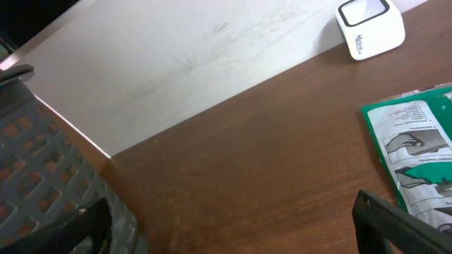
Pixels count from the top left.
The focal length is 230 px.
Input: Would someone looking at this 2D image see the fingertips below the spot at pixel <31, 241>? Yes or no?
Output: No.
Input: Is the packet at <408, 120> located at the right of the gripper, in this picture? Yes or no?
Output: Yes
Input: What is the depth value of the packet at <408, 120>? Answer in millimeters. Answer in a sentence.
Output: The distance from the camera to the packet at <408, 120> is 264 mm.
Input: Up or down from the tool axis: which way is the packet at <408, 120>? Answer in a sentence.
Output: To aim directly at the packet at <408, 120>, the end effector must shift, in its own frame, down.
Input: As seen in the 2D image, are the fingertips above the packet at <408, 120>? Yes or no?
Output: No.
